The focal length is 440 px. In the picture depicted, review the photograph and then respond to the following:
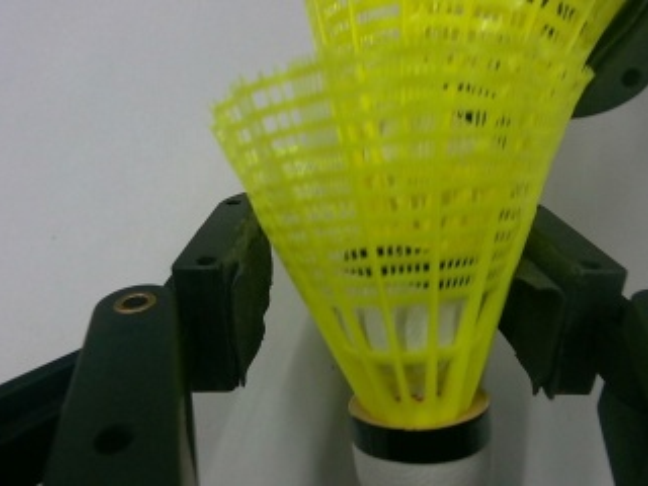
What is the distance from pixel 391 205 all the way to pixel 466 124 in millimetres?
15

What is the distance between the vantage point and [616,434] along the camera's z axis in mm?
67

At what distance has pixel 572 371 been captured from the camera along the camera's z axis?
0.235 feet

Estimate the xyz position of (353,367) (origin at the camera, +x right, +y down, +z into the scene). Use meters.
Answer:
(0.005, 0.020, 0.069)

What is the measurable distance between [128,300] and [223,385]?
0.072ft

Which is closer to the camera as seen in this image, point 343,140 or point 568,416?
point 343,140

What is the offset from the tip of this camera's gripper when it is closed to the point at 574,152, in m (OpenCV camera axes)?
(0.067, -0.032, 0.030)

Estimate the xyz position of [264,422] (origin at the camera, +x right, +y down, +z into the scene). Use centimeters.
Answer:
(-1.5, 4.5, 11.0)

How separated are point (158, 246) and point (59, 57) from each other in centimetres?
11.6

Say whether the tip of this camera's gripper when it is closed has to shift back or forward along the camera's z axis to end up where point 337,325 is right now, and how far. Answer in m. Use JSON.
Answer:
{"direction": "back", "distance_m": 0.042}

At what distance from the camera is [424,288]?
6.3cm

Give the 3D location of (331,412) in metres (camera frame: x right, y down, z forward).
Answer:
(0.002, 0.042, 0.109)

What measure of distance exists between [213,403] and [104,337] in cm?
5.7

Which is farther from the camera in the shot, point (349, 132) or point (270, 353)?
point (270, 353)

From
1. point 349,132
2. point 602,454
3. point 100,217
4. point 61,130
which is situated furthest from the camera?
point 61,130

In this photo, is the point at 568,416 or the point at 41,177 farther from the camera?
the point at 41,177

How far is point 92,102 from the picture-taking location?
17.7cm

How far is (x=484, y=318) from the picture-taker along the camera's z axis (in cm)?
6.6

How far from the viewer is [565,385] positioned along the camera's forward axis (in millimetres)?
72

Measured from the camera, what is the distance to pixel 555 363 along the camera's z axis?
0.237ft

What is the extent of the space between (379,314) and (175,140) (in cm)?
12.5

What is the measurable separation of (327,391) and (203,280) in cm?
5.3

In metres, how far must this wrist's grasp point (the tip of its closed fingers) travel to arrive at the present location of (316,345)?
0.032

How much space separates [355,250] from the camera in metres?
0.063

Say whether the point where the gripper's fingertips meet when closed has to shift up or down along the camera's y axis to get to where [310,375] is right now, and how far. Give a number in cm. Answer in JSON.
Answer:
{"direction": "down", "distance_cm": 3.2}

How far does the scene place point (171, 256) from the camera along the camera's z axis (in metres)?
0.137

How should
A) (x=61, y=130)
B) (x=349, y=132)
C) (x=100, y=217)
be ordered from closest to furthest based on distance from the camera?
1. (x=349, y=132)
2. (x=100, y=217)
3. (x=61, y=130)
